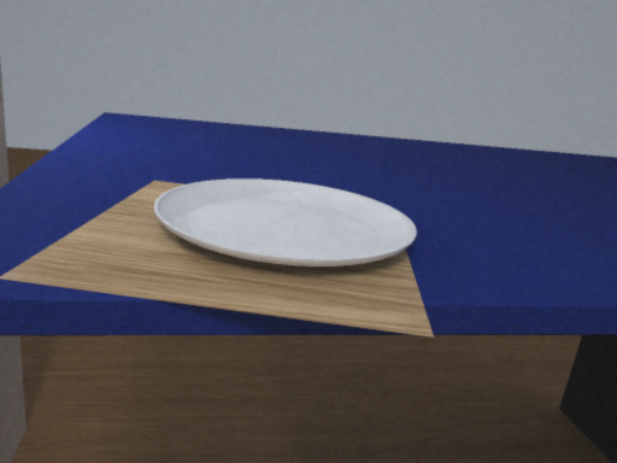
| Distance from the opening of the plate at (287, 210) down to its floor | 1.6 centimetres |
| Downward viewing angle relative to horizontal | 18 deg |
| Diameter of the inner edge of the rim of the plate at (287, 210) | 25.6 centimetres |
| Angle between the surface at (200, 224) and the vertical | 90 deg |
